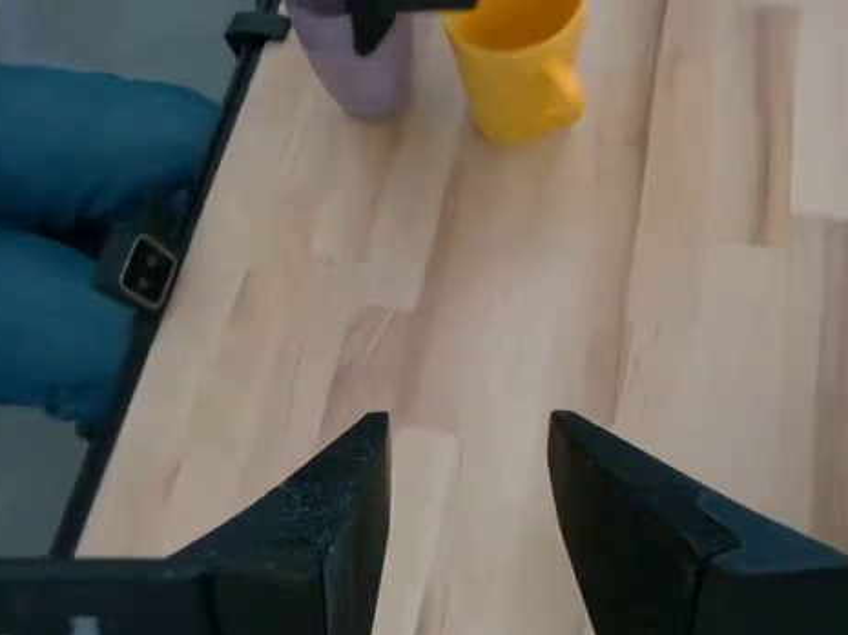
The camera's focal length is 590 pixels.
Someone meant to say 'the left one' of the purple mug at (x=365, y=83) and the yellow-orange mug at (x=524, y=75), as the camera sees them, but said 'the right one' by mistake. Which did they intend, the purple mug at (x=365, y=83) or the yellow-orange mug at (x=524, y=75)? the purple mug
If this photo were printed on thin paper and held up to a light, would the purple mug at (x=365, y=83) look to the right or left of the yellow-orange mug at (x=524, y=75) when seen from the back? right
